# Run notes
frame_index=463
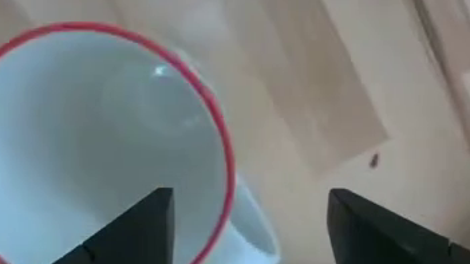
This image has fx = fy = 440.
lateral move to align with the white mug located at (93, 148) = Left 0.072 m.
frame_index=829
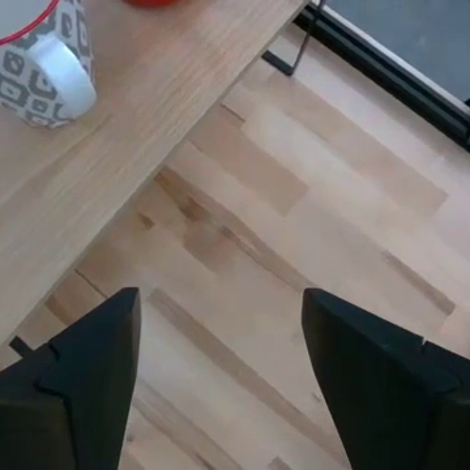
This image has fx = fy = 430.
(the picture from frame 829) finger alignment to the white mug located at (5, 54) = Left 0.099 m, up 0.066 m.
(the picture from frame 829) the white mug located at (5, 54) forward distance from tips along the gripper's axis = 0.119 m.
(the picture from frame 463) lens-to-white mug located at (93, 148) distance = 0.206 m.
